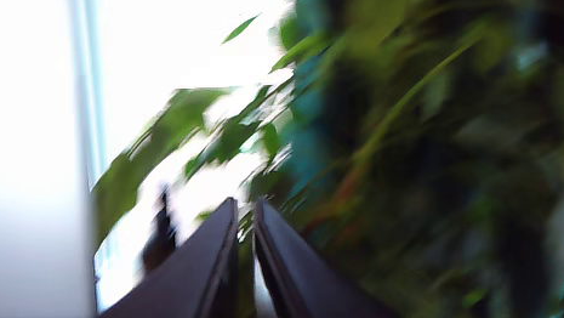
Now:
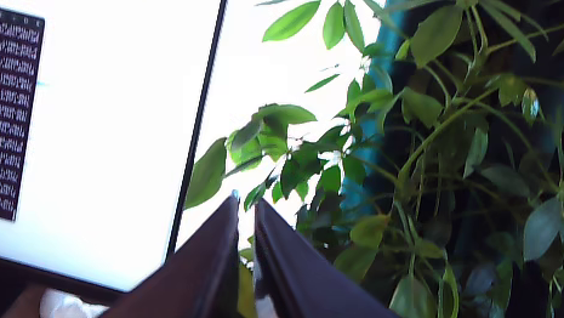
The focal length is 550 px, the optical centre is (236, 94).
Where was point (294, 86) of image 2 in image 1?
[204, 46]
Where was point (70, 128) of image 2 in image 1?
out of view
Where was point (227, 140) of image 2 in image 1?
[130, 152]
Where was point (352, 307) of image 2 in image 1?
on the gripper
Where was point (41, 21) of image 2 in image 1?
out of view
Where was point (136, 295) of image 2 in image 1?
on the gripper
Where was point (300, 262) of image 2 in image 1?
on the gripper
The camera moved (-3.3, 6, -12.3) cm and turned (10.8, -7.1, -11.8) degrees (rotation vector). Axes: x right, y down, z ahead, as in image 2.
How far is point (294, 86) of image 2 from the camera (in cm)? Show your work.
In image 1: (204, 46)
Lens distortion: small
Without the rotation = (204, 46) rotated by (-10.8, 7.1, 11.8) degrees = (272, 151)
Disparity in y = 151 − 86 = 65 px
Pixels from centre = 151 − 94 = 57 px
Depth = (focal length × move down − pixels from centre × move ahead) ÷ disparity = (550 × 6 − 57 × (-12.3)) ÷ 65 = (3300 − (-701.1)) ÷ 65 = 4001.1 ÷ 65 = 61.6 cm
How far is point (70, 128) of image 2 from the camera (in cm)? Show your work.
In image 1: out of view, so can't triangulate
Estimated depth ≈ 50.5 cm
